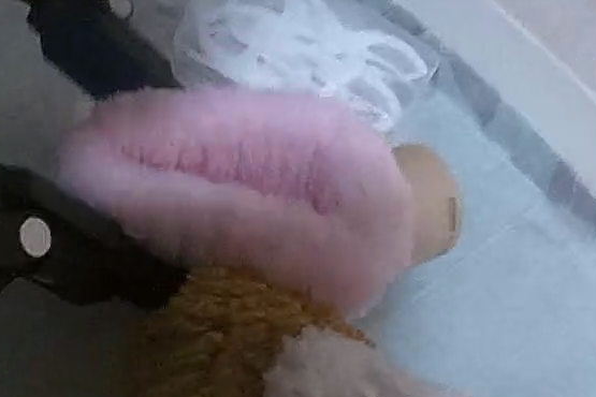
### How much jaw opening does the pink scrunchie near [242, 162] require (mm)? Number only. Write "None" for anything that's not in the picture.
36

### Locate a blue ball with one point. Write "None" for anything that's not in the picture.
None

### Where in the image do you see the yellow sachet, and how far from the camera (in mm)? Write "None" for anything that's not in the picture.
None

